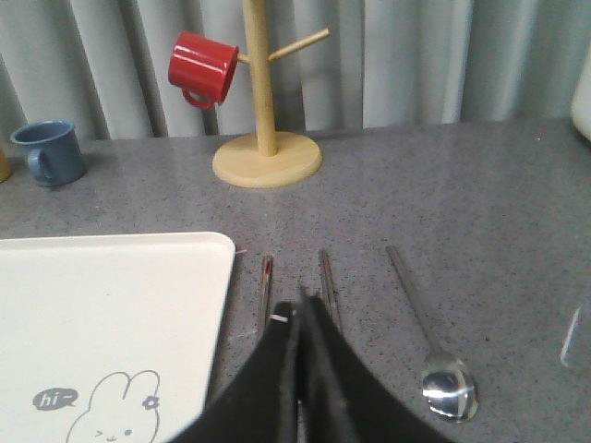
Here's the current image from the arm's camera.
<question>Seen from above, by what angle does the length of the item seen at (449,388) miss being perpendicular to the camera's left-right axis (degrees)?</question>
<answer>2 degrees</answer>
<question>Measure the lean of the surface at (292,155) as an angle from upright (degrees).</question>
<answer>90 degrees</answer>
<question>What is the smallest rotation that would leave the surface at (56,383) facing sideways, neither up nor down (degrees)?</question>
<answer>90 degrees</answer>
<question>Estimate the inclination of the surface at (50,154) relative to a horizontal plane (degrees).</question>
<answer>89 degrees</answer>
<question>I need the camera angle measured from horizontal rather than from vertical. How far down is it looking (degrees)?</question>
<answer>35 degrees</answer>
